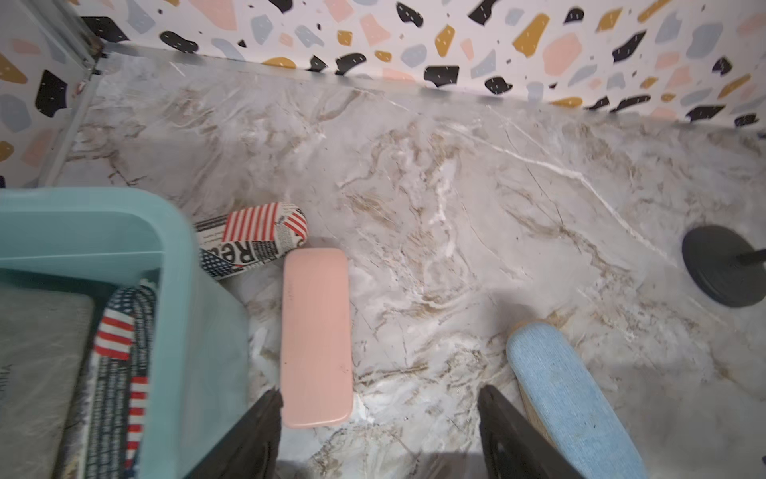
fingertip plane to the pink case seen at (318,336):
136mm
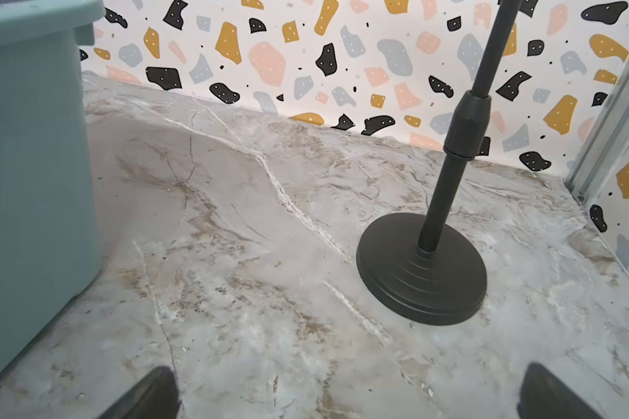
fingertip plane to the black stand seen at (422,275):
159mm
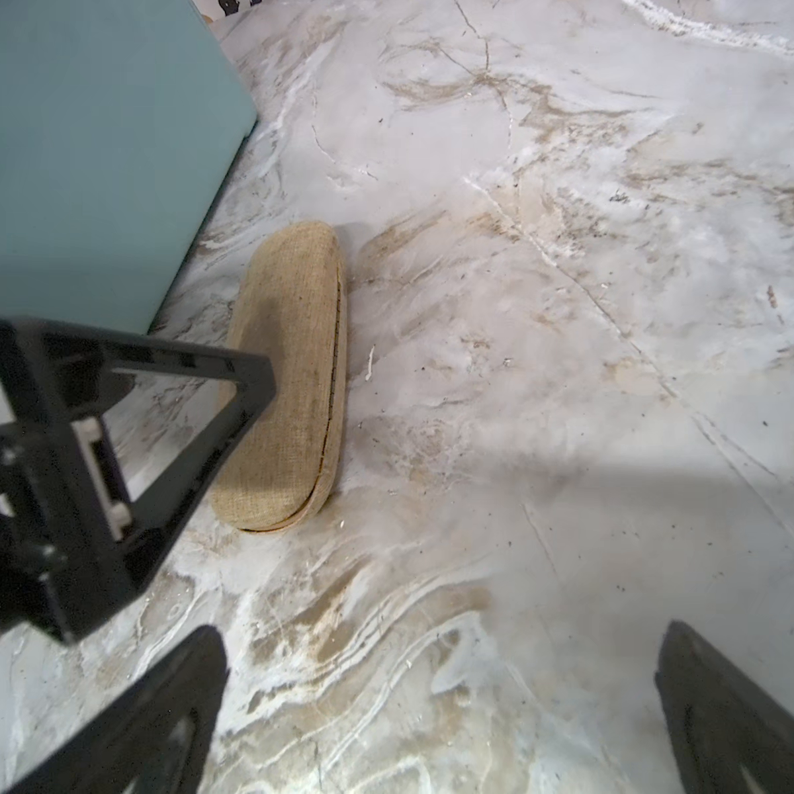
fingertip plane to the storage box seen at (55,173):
210mm
